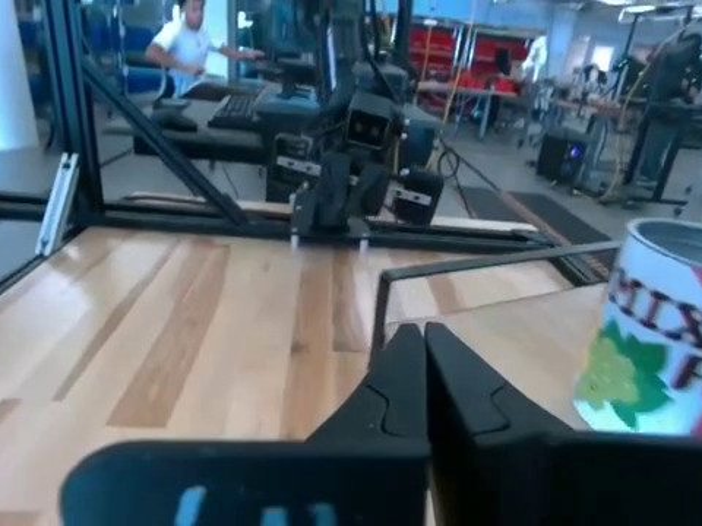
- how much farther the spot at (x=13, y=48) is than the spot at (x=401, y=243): 270.3 cm
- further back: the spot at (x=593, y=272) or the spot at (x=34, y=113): The spot at (x=34, y=113)
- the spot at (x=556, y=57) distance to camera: 437.9 cm
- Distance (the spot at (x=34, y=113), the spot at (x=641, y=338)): 443.8 cm
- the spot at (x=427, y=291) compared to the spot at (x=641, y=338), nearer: The spot at (x=641, y=338)
